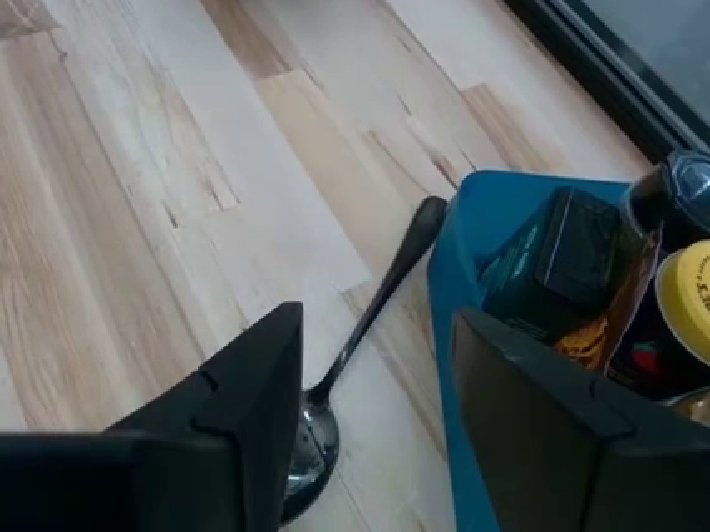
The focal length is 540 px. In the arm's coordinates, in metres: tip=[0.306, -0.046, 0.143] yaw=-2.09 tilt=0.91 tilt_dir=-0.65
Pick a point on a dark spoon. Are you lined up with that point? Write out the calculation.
Dark spoon: at (411, 250)
Going straight down, the gripper lands at: (295, 454)
Gap right in the image ≈ 0.062 m
Gap up in the image ≈ 0.108 m
Image right, in the arm's axes = (cos(yaw), sin(yaw)) = (cos(-2.09), sin(-2.09)) = (-0.496, -0.868)
Image up, in the arm's axes = (-sin(yaw), cos(yaw)) = (0.868, -0.496)
Move = gap right * image right + gap up * image up = 0.062 * (-0.496, -0.868) + 0.108 * (0.868, -0.496) = (0.063, -0.107) m
Target = tip + move = (0.306, -0.046) + (0.063, -0.107) = (0.369, -0.153) m
Length of the move = sqrt(0.063^2 + (-0.107)^2) = 0.124 m
Lined up (within 0.02 m)? 0.124 >= 0.02, so no
